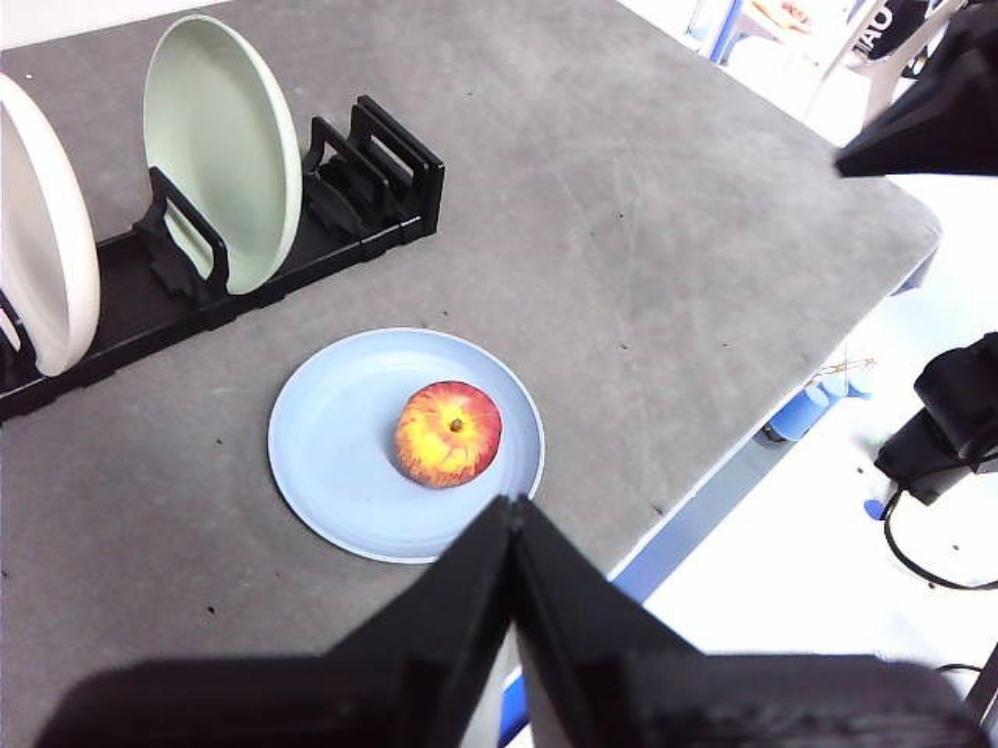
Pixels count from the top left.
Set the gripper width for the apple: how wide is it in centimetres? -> 7.5 centimeters
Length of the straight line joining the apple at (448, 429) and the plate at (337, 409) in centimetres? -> 9.7 centimeters
